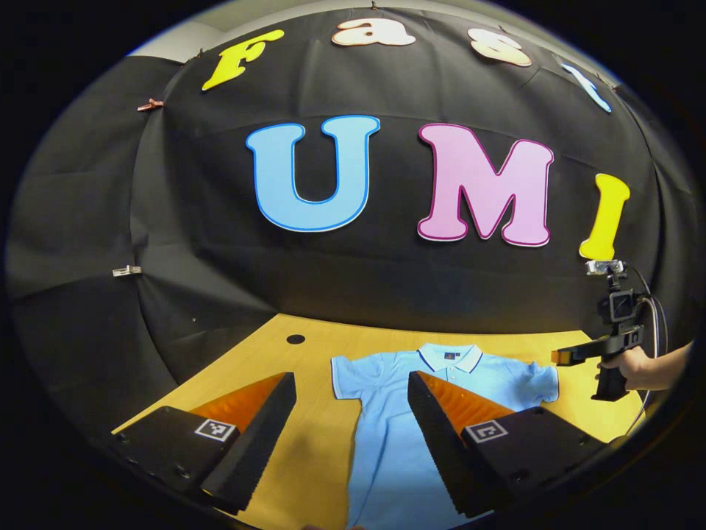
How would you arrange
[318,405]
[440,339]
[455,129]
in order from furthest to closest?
1. [440,339]
2. [455,129]
3. [318,405]

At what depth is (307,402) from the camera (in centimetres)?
36.6

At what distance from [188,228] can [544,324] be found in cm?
115.5

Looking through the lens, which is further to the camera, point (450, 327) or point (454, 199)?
point (450, 327)

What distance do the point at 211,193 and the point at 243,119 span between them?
26.1cm

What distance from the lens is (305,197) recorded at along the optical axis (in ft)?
1.72

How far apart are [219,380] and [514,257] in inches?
29.53

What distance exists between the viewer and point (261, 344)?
55.6 cm

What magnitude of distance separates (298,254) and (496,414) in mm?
575

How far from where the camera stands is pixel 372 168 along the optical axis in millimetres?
481

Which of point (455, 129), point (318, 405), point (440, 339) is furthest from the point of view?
point (440, 339)

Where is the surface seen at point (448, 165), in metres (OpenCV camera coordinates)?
(0.208, -0.249, 0.443)

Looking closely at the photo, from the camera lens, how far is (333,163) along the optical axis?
0.49 metres

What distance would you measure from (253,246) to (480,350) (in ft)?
2.22

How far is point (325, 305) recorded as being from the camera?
0.66m

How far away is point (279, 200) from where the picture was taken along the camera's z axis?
1.757ft

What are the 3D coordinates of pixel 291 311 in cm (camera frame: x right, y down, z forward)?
(-19.1, 16.2, 70.2)

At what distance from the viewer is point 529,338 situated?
514 millimetres

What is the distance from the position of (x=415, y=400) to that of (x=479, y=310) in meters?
0.53

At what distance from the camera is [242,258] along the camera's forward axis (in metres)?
0.63

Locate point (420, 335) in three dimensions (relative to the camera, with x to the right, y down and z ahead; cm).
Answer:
(18.9, 22.2, 61.3)

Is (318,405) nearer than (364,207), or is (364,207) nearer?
(318,405)

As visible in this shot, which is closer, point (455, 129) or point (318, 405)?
point (318, 405)
